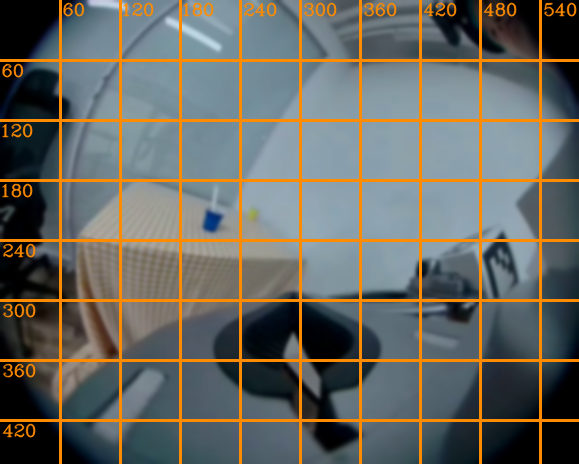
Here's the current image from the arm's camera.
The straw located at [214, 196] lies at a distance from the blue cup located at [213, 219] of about 0.096 metres.
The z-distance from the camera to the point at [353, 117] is 0.585 metres.
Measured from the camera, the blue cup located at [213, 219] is 0.424 metres away.
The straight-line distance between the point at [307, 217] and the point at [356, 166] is 0.360 metres.
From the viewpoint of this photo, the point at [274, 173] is 0.907 metres away.
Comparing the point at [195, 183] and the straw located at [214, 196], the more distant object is the point at [195, 183].
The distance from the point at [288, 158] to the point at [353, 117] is 0.464 metres.
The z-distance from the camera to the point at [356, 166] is 0.580 metres.
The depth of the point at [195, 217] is 0.473 metres.
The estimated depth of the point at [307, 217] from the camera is 0.734 metres.
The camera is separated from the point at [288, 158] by 0.841 metres.
